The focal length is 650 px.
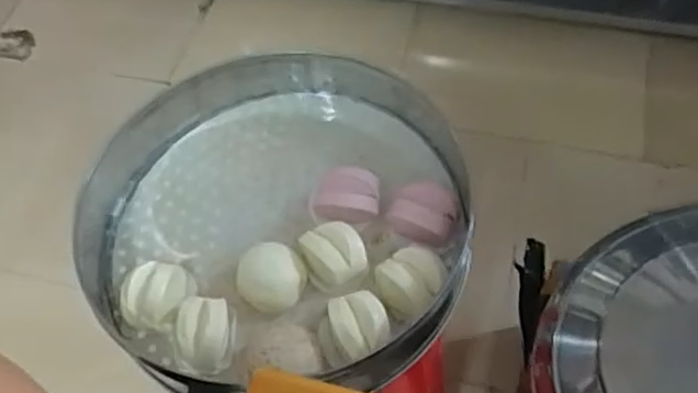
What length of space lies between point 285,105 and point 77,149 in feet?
3.332

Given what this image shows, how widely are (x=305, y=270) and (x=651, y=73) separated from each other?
1.049 metres

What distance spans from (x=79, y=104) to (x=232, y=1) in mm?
539

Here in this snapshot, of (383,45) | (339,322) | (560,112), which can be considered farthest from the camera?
(383,45)

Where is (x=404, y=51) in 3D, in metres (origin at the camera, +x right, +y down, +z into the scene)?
(0.158, -0.414, 1.846)

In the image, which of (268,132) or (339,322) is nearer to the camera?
(339,322)

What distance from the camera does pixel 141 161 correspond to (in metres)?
0.990

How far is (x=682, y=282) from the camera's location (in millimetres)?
859

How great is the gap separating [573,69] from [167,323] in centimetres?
119.6

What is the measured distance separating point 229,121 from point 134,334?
366 mm

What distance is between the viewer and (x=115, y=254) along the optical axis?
3.083ft

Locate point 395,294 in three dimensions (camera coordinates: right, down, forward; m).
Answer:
(0.059, 0.123, 0.815)

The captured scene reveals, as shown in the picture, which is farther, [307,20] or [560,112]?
[307,20]

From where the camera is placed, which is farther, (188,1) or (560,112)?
(188,1)

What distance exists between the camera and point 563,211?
1.397m

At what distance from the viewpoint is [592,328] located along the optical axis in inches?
36.61

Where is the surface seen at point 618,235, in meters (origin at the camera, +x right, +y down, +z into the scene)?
(0.383, 0.055, 0.923)

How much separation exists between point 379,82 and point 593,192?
645 millimetres

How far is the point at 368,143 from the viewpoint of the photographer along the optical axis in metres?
0.970

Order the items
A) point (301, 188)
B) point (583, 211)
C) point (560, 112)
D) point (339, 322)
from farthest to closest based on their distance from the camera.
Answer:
point (560, 112) > point (583, 211) > point (301, 188) > point (339, 322)

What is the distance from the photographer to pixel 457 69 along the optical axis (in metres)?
1.796

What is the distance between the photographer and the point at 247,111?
1.053 meters

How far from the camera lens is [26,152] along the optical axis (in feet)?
6.049
